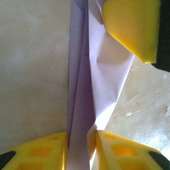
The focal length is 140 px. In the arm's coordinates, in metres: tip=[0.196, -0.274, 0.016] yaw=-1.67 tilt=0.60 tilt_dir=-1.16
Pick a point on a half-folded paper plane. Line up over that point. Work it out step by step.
Half-folded paper plane: pixel (102, 71)
Going straight down, the gripper lands at: (81, 136)
Gap right in the image ≈ 0.016 m
Gap up in the image ≈ 0.044 m
Image right, in the arm's axes = (cos(yaw), sin(yaw)) = (cos(-1.67), sin(-1.67)) = (-0.099, -0.995)
Image up, in the arm's axes = (-sin(yaw), cos(yaw)) = (0.995, -0.099)
Move = gap right · image right + gap up · image up = 0.016 · (-0.099, -0.995) + 0.044 · (0.995, -0.099) = (0.042, -0.020) m
New position = tip + move = (0.196, -0.274) + (0.042, -0.020) = (0.238, -0.294) m
Length of the move = √(0.042² + (-0.020)²) = 0.047 m
Lined up before moving (within 0.02 m)? 0.047 ≥ 0.02, so no
